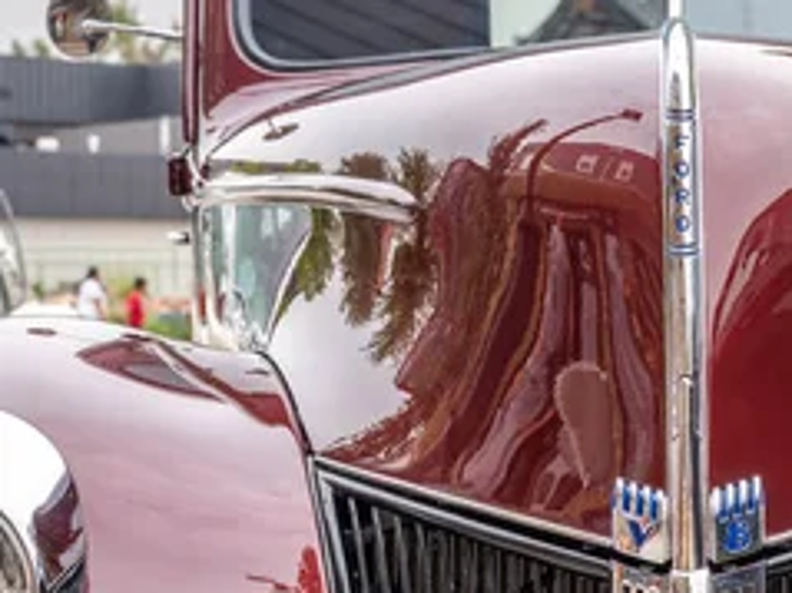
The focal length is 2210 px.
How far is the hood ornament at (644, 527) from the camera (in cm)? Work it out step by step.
Endpoints: (637, 483), (639, 560)
Actual size ≈ 7.9 cm
Size in pixels = √((639 - 637)² + (560 - 483)²) = 77 px
Distance = focal length × actual size / size in pixels = 2210 × 7.9 / 77 = 226.7 cm
